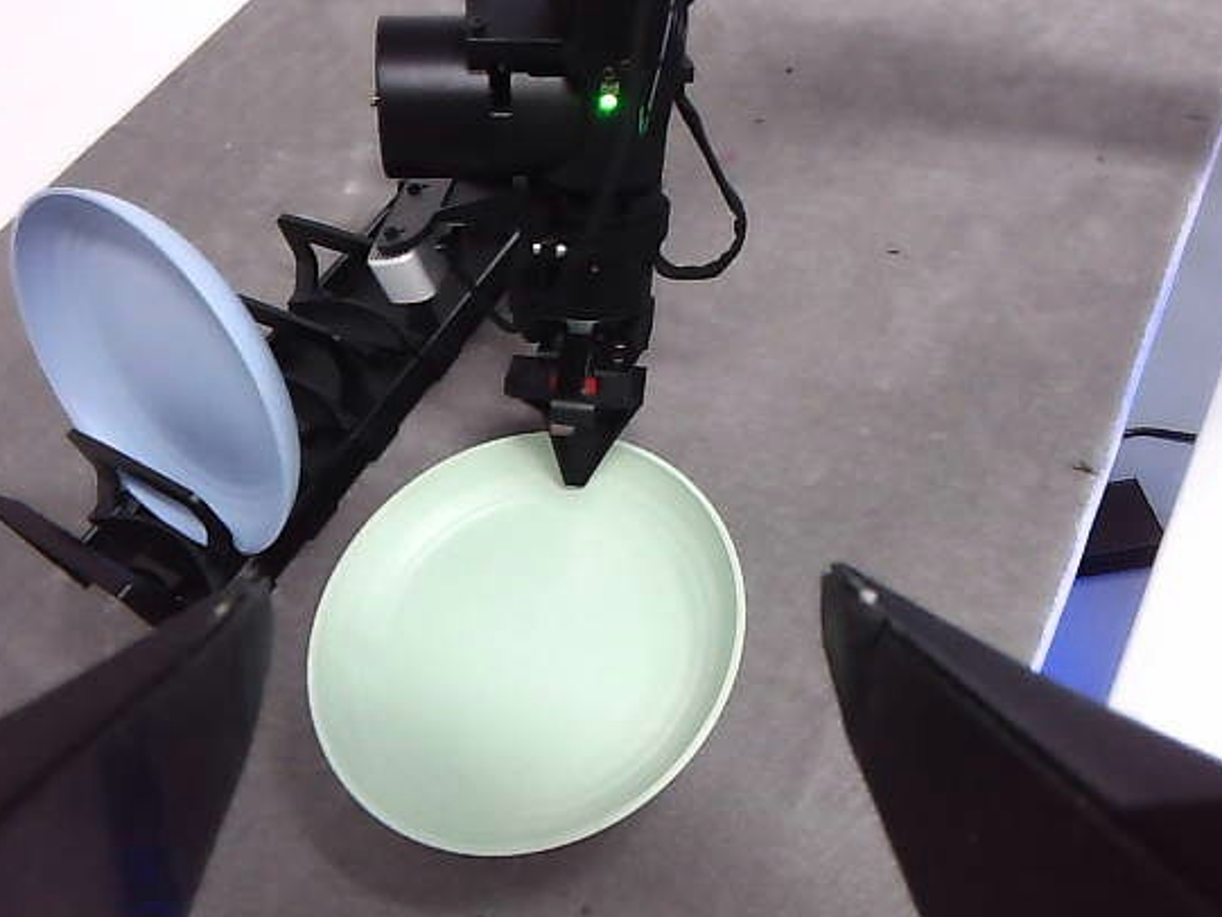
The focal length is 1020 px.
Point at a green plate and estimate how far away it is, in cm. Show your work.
Position in the image: (525, 676)
Endpoints: (362, 807), (688, 481)
Apparent size = sqrt((688 - 362)^2 + (807 - 481)^2) = 461 px
True size: about 20.0 cm
Distance = focal length * true size / apparent size = 1020 * 20.0 / 461 = 44.3 cm
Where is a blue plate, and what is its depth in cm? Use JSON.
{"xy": [145, 353], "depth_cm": 53.6}
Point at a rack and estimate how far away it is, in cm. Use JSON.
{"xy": [353, 385], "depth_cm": 55.8}
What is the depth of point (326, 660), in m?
0.48
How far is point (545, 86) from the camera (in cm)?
38.0
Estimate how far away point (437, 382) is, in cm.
59.4
